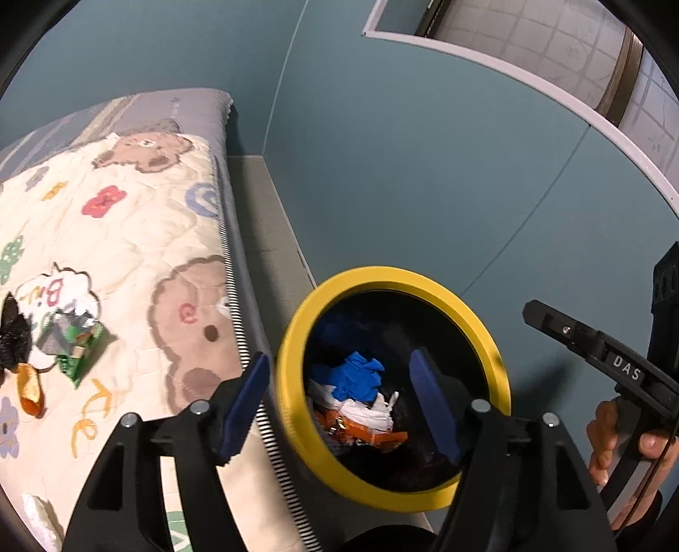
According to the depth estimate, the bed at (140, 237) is 25.7 centimeters from the camera.
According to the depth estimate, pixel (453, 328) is 32.7 centimeters from the camera.
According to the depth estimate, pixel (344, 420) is 37.5 centimeters from the camera.
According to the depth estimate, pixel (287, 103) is 106.2 centimeters from the camera.
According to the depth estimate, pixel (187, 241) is 28.1 centimeters from the camera.
